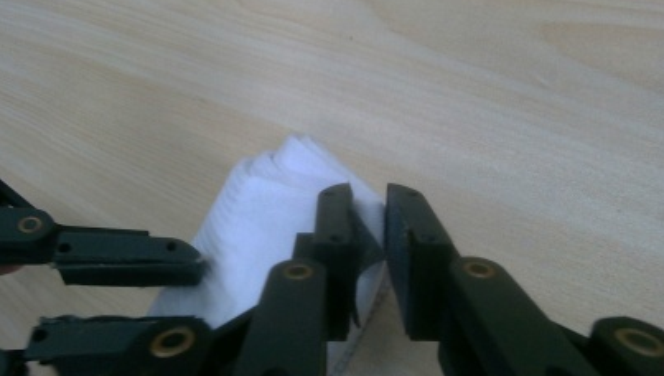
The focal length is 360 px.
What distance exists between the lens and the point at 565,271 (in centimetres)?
11.4

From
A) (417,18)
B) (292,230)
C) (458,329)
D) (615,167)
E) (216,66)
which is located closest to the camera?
(458,329)

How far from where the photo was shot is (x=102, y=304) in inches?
6.86

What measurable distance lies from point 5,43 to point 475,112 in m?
0.30

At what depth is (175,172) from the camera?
0.574 ft

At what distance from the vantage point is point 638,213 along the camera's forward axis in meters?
0.11

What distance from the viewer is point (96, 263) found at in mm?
104

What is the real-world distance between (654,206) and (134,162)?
0.22 m

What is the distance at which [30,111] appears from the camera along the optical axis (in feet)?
0.73

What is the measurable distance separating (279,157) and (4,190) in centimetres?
8.6

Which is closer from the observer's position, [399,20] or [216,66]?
[399,20]

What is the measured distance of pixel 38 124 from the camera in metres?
0.22

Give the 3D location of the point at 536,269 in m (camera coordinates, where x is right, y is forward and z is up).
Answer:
(0.067, 0.117, -0.027)

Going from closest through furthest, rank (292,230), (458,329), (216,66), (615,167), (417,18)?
(458,329) < (292,230) < (615,167) < (417,18) < (216,66)

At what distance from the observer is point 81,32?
220mm

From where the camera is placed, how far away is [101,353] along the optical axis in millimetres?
84

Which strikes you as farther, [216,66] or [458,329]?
[216,66]

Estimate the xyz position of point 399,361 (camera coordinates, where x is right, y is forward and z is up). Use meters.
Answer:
(0.024, 0.125, -0.061)

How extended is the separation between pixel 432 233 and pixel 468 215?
0.06 metres

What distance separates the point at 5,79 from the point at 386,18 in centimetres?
25.2

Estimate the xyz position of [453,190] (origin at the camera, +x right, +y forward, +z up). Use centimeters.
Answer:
(4.4, 13.0, -0.1)

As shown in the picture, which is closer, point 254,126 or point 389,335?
point 389,335
